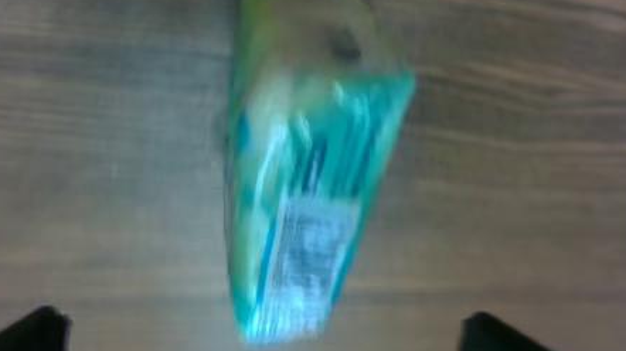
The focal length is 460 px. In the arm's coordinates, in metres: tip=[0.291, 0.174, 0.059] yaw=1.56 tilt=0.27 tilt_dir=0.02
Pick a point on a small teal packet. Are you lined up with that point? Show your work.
Small teal packet: pixel (325, 75)
Where the gripper would land: (273, 291)
Gap right in the picture ~ 0.008 m
Gap up in the picture ~ 0.052 m
Picture right, in the arm's axes = (cos(yaw), sin(yaw)) = (cos(1.56), sin(1.56)) = (0.011, 1.000)
Picture up, in the arm's axes = (-sin(yaw), cos(yaw)) = (-1.000, 0.011)
Move = gap right * picture right + gap up * picture up = 0.008 * (0.011, 1.000) + 0.052 * (-1.000, 0.011) = (-0.052, 0.009) m
Target = tip + move = (0.291, 0.174) + (-0.052, 0.009) = (0.239, 0.183) m
Length of the move = sqrt((-0.052)**2 + 0.009**2) = 0.053 m
Lined up (within 0.02 m)? 0.053 >= 0.02, so no
